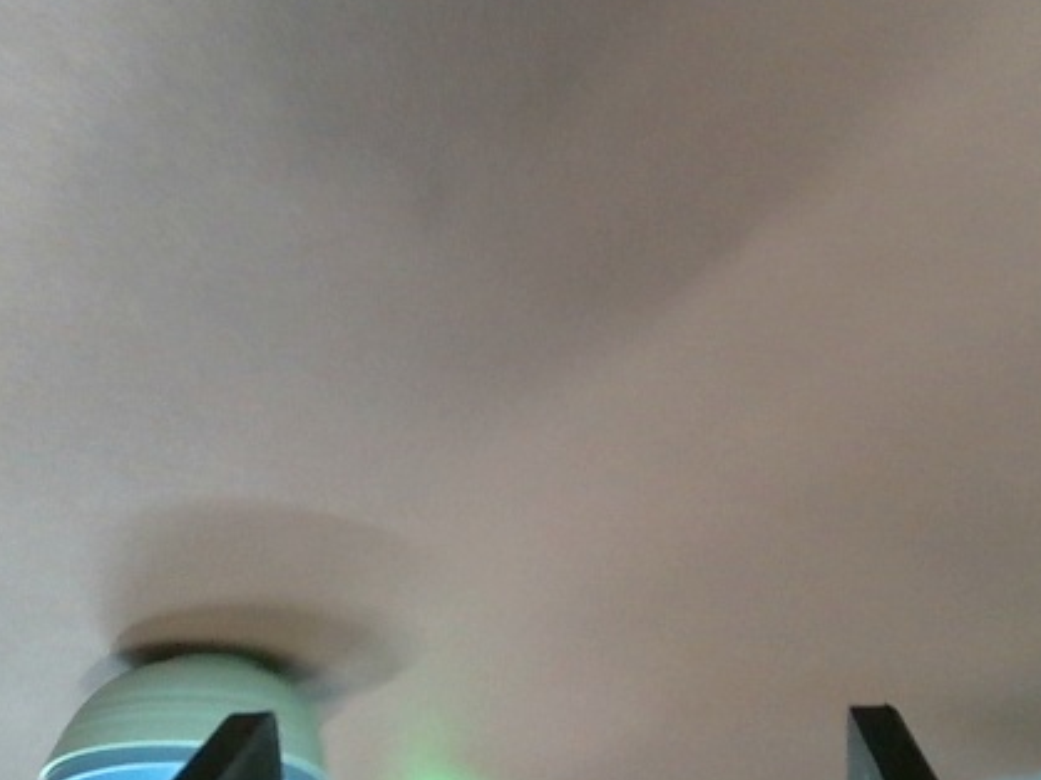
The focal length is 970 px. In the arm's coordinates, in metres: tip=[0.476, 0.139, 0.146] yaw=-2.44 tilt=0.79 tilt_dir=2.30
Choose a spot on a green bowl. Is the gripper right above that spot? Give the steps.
Green bowl: at (150, 719)
Where the gripper would land: (567, 181)
Error right in the picture: about -0.209 m
Error up in the picture: about -0.278 m
Picture right, in the arm's axes = (cos(yaw), sin(yaw)) = (cos(-2.44), sin(-2.44)) = (-0.764, -0.645)
Picture up, in the arm's axes = (-sin(yaw), cos(yaw)) = (0.645, -0.764)
Move = error right * picture right + error up * picture up = -0.209 * (-0.764, -0.645) + (-0.278) * (0.645, -0.764) = (-0.020, 0.347) m
Target = tip + move = (0.476, 0.139) + (-0.020, 0.347) = (0.456, 0.486) m
Length of the move = sqrt((-0.020)^2 + 0.347^2) = 0.348 m
Lined up (within 0.02 m)? 0.348 >= 0.02, so no
